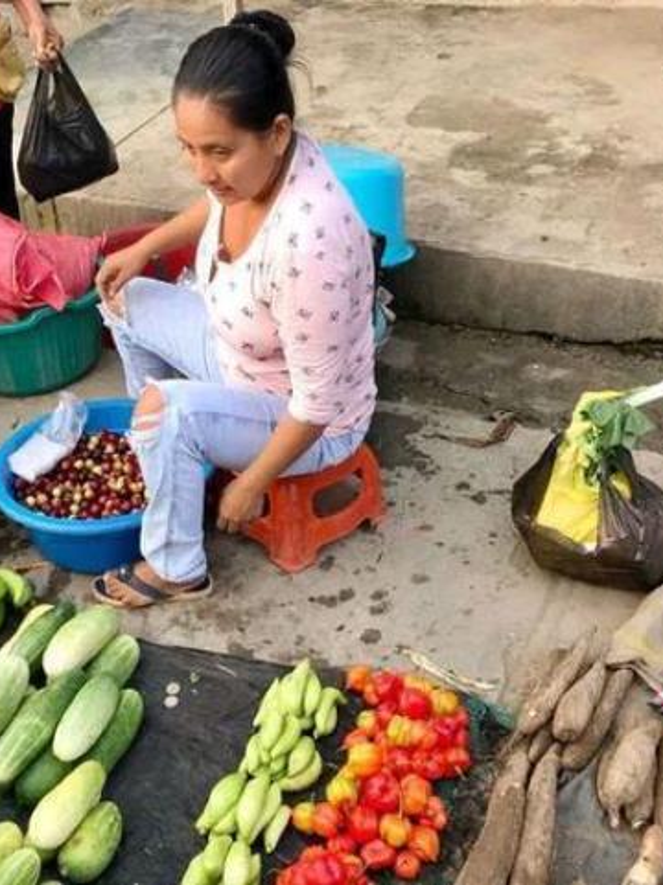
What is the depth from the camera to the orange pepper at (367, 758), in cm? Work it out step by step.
Edge pixels: (346, 760), (384, 760)
True span across the line of sight ≈ 8.4 cm
Span in the image = 384 - 346 = 38 px
Focal length ≈ 1060 px
Distance = focal length × true span / span in the image = 1060 × 8.4 / 38 = 234.3 cm
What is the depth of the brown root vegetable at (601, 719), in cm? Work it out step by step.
Edge pixels: (630, 670), (568, 771)
True span across the line of sight ≈ 26.8 cm
Span in the image = √((630 - 568)² + (771 - 670)²) = 119 px
Distance = focal length × true span / span in the image = 1060 × 26.8 / 119 = 238.7 cm
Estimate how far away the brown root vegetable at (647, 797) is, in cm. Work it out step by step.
Edge pixels: (658, 765), (628, 828)
True span across the line of sight ≈ 14.6 cm
Span in the image = √((658 - 628)² + (828 - 765)²) = 70 px
Distance = focal length × true span / span in the image = 1060 × 14.6 / 70 = 221.1 cm
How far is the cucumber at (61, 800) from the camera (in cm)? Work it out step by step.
Edge pixels: (100, 763), (32, 847)
True span across the line of sight ≈ 23.3 cm
Span in the image = √((100 - 32)² + (847 - 763)²) = 108 px
Distance = focal length × true span / span in the image = 1060 × 23.3 / 108 = 228.7 cm
